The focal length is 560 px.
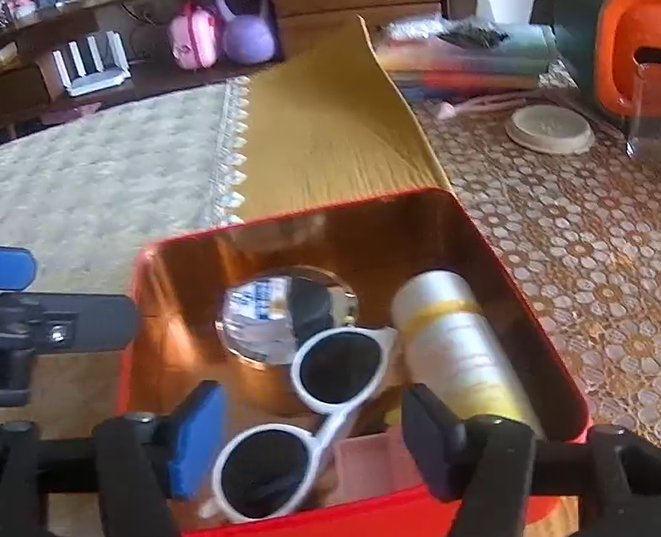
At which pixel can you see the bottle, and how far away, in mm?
(451, 345), 236 mm

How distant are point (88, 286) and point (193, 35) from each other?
4.778 ft

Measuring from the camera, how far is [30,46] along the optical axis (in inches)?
66.35

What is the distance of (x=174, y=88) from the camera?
1.659 metres

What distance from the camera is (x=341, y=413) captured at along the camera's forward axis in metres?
0.234

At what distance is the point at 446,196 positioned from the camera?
30.8 centimetres

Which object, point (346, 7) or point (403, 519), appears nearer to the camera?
point (403, 519)

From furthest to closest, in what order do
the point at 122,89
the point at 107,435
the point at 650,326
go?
the point at 122,89
the point at 650,326
the point at 107,435

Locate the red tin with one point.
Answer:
[504, 315]

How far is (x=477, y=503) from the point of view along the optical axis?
6.8 centimetres

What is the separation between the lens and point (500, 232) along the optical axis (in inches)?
14.95

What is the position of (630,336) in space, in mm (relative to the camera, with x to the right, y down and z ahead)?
(176, 40, 290)

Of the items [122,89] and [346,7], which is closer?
[346,7]

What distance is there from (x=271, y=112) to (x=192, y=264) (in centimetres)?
30.7

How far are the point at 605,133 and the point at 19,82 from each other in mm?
1891

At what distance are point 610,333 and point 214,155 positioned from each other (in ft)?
1.247

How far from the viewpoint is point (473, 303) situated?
25.8 cm

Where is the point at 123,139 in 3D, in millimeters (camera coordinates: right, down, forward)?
(-231, -144, 580)

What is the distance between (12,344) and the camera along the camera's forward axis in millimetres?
116
